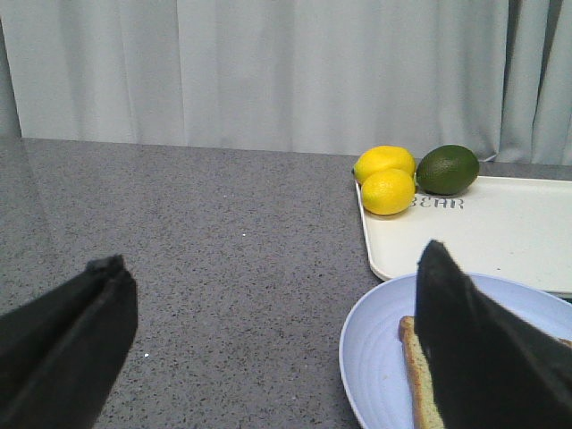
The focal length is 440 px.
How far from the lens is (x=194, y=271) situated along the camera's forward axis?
17.51 inches

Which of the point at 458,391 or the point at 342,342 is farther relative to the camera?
the point at 342,342

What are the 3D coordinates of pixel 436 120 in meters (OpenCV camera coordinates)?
(0.246, -0.122, 0.723)

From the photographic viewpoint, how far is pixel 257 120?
2.421 ft

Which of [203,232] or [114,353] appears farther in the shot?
[203,232]

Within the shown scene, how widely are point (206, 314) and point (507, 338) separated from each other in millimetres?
344

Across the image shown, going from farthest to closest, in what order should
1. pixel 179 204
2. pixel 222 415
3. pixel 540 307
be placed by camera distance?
1. pixel 179 204
2. pixel 540 307
3. pixel 222 415

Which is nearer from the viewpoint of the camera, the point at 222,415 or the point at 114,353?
the point at 114,353

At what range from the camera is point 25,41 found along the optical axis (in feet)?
2.31

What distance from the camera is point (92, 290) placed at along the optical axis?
0.08 meters

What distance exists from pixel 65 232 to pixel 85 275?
471 millimetres

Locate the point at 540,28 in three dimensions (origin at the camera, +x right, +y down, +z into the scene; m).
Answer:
(0.366, -0.241, 0.638)

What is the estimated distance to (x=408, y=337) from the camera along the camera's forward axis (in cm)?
33.9

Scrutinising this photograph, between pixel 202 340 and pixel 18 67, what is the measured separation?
0.61 meters

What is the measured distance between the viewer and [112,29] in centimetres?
68.6

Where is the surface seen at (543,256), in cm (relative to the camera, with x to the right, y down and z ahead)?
(28.2, 6.8, 48.5)

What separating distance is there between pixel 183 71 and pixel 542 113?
0.57m

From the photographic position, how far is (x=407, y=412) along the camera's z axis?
304 millimetres

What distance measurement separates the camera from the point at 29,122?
2.509 feet

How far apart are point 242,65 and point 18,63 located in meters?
0.37

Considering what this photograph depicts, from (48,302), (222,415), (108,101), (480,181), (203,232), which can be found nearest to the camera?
(48,302)

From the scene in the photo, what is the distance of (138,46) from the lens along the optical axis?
69.3 cm

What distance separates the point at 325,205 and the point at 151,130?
0.35 m
